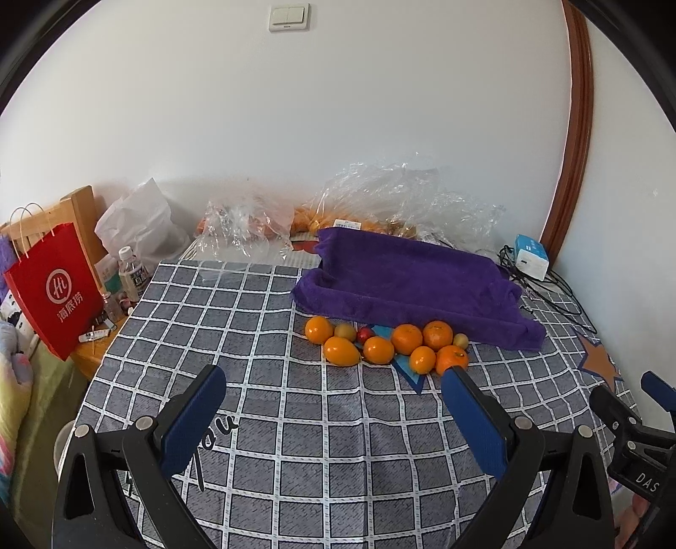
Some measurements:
Of the surface at (502, 238) and the surface at (347, 471), the camera is farther from the surface at (502, 238).
Out of the surface at (508, 322) and the surface at (464, 184), the one further from the camera is the surface at (464, 184).
The 3D distance between the surface at (502, 238) and the surface at (326, 403) comes to 67.7 cm.
As for the surface at (265, 378) and the surface at (314, 308), the farther away is the surface at (314, 308).
The estimated depth of the surface at (326, 403) from the camera is 24.6 cm.
The direct distance between the surface at (347, 471) and the surface at (464, 184) works out to 63.9 cm.
